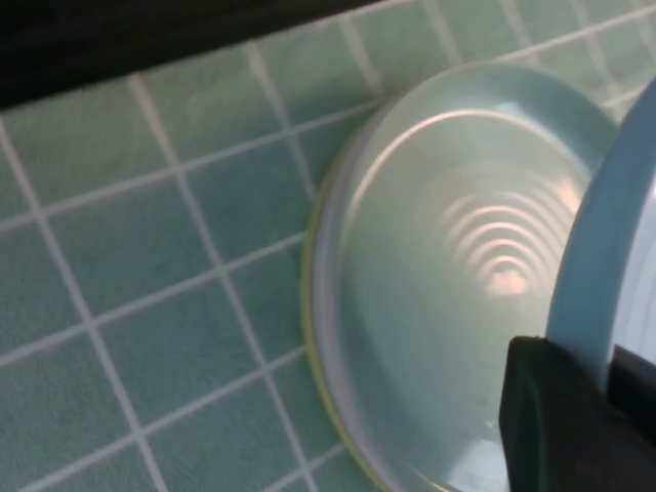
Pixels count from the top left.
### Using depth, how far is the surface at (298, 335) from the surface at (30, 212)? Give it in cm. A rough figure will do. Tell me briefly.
10 centimetres or so.

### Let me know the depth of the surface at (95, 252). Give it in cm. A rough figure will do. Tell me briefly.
Looks like 21 centimetres.

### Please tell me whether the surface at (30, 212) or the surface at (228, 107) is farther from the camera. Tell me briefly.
The surface at (228, 107).

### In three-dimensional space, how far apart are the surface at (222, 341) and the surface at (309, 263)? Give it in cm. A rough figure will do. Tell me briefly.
Roughly 4 centimetres in a straight line.

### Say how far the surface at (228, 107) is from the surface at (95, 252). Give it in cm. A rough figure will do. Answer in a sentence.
I'd say 8 centimetres.

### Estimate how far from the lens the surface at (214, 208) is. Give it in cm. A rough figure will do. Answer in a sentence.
I'd estimate 23 centimetres.

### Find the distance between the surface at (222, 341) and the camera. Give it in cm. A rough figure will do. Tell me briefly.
Around 23 centimetres.

